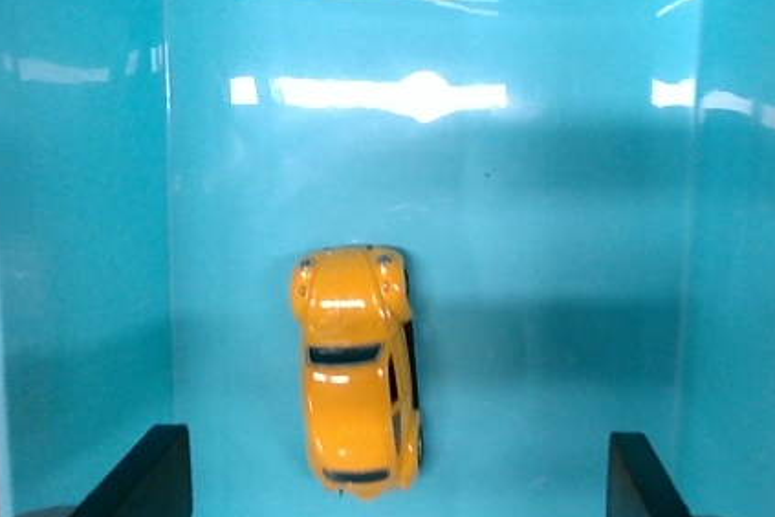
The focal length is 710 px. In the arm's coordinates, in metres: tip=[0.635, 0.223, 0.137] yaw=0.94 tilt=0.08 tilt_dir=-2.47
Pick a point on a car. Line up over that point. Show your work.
Car: pixel (352, 371)
Spot straight below the gripper: (448, 326)
Gap right in the picture ≈ -0.034 m
Gap up in the picture ≈ -0.009 m
Picture right, in the arm's axes = (cos(yaw), sin(yaw)) = (cos(0.94), sin(0.94)) = (0.590, 0.808)
Picture up, in the arm's axes = (-sin(yaw), cos(yaw)) = (-0.808, 0.590)
Move = gap right × picture right + gap up × picture up = -0.034 × (0.590, 0.808) + (-0.009) × (-0.808, 0.590) = (-0.013, -0.033) m
Goal = tip + move = (0.635, 0.223) + (-0.013, -0.033) = (0.622, 0.190) m
Distance to move = √((-0.013)² + (-0.033)²) = 0.035 m
Lined up already (within 0.02 m)? 0.035 ≥ 0.02, so no
